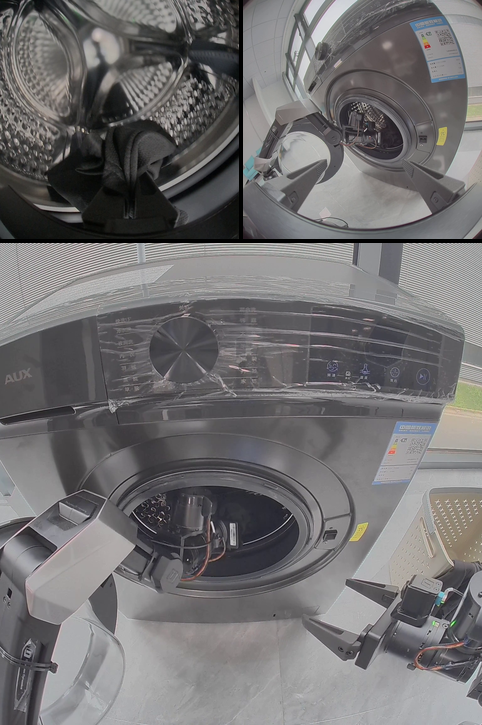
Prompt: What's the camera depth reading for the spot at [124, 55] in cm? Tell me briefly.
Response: 15.9 centimetres or so.

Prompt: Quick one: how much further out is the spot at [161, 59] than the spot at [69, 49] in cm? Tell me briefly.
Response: Roughly 6.4 centimetres farther from the camera.

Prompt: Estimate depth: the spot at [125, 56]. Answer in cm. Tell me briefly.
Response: 16.0 centimetres from the camera.

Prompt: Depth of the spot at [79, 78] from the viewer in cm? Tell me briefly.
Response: Around 16.9 centimetres.

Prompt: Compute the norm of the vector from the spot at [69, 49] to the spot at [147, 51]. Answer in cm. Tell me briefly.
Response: I get 16.9 centimetres.

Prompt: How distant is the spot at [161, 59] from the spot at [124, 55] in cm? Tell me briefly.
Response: Estimated: 11.3 centimetres.

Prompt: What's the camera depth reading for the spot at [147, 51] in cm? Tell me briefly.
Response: I'd say 16.6 centimetres.

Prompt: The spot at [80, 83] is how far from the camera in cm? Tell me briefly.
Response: Maybe 17.8 centimetres.

